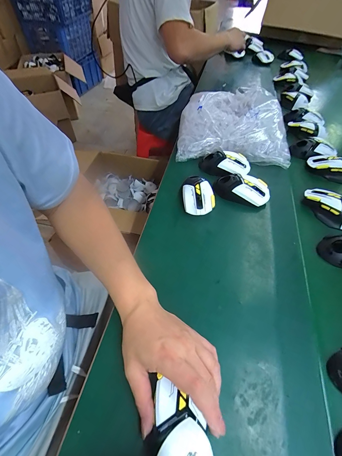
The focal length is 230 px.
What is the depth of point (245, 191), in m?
0.473
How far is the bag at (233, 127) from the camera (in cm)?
64.5
